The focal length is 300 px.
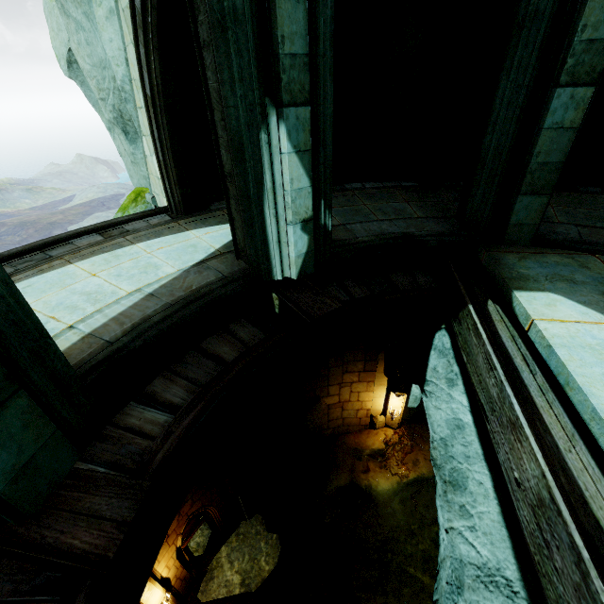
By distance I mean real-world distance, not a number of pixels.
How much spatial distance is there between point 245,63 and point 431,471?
519 inches

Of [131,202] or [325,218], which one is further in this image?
[131,202]

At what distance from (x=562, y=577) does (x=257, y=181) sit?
3.95m

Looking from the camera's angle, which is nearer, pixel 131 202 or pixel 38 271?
pixel 38 271

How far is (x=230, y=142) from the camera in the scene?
308 centimetres

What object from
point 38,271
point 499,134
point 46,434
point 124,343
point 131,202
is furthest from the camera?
point 131,202

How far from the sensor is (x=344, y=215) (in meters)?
5.78

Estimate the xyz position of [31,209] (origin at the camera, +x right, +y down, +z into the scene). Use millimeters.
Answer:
(-47340, -16110, 52875)

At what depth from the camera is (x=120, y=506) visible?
1979mm

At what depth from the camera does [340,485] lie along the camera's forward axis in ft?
36.8

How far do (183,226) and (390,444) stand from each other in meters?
10.6

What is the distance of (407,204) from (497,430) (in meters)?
4.64

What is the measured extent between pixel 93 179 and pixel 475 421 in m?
98.9

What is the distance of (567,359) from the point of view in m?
2.67

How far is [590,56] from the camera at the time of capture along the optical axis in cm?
323

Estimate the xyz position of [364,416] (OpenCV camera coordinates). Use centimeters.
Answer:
(242, 442, 1165)

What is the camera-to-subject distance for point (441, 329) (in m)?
5.38

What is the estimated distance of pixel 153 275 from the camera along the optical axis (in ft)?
13.8

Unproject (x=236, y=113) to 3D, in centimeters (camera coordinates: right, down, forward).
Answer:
(-64, -183, 294)

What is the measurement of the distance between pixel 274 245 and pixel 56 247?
4.12 m

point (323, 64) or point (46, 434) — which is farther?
point (323, 64)

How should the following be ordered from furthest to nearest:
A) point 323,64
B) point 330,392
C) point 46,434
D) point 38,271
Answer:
point 330,392 → point 38,271 → point 323,64 → point 46,434

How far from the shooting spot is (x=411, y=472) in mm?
11250
